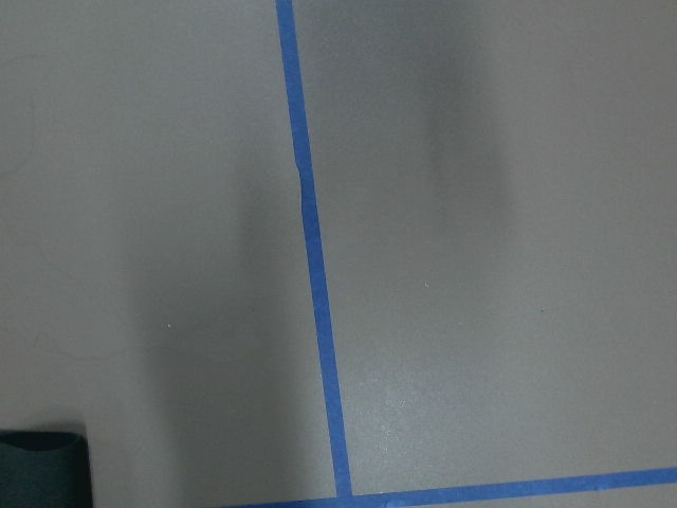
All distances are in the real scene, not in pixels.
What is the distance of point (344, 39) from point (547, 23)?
0.120 m

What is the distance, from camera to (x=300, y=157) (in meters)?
0.301

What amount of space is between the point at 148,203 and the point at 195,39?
106 mm

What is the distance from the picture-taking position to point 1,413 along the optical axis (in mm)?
324

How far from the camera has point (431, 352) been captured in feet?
0.999

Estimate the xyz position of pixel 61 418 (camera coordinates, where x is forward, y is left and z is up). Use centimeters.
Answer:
(32.2, 18.3, -11.0)

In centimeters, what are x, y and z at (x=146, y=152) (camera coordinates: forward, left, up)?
(30.7, 12.1, 6.3)

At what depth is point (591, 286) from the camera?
29.6 centimetres

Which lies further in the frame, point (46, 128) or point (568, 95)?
point (46, 128)

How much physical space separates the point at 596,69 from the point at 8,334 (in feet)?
1.329

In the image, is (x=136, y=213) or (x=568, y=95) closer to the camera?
(x=568, y=95)

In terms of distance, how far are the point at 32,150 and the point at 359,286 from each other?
8.90 inches

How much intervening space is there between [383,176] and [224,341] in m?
0.145

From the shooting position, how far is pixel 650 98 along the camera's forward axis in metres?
0.287

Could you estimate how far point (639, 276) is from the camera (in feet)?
0.964

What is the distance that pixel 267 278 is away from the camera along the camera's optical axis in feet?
1.009

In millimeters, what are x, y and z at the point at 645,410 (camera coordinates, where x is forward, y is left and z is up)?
(299, -189, -97)

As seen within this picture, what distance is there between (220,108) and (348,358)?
0.175 m

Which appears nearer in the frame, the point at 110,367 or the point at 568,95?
the point at 568,95

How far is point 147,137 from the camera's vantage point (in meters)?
0.306

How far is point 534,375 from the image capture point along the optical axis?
30.2cm
